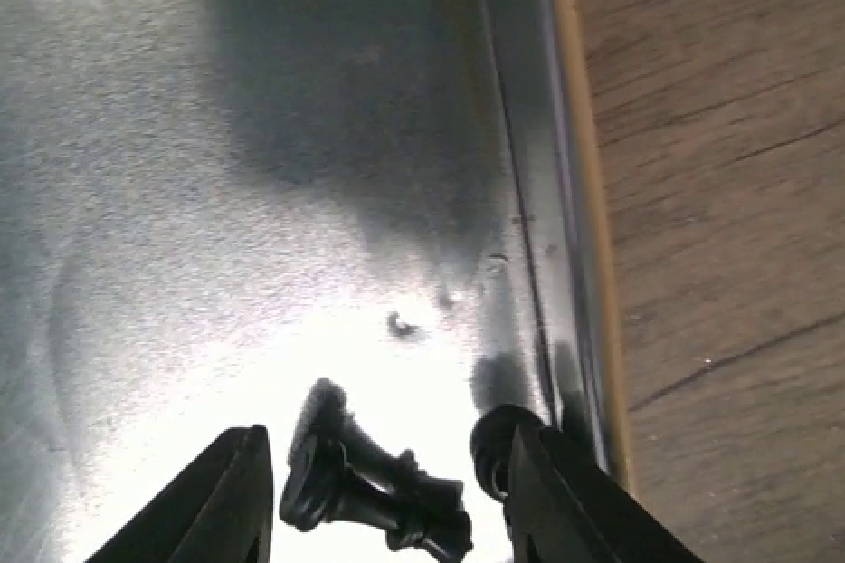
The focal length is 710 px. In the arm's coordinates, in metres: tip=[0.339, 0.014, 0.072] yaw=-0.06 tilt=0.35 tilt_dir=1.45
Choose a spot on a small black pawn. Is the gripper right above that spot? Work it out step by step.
Small black pawn: pixel (328, 491)
Where the gripper would land: (383, 354)
Error right in the image: about -0.011 m
Error up in the image: about -0.026 m
Image right, in the arm's axes = (cos(yaw), sin(yaw)) = (cos(-0.06), sin(-0.06)) = (0.998, -0.060)
Image up, in the arm's axes = (-sin(yaw), cos(yaw)) = (0.060, 0.998)
Move = error right * image right + error up * image up = -0.011 * (0.998, -0.060) + (-0.026) * (0.060, 0.998) = (-0.013, -0.025) m
Target = tip + move = (0.339, 0.014) + (-0.013, -0.025) = (0.326, -0.011) m
Distance to move = sqrt((-0.013)^2 + (-0.025)^2) = 0.028 m
Lined up (within 0.02 m)? 0.028 >= 0.02, so no
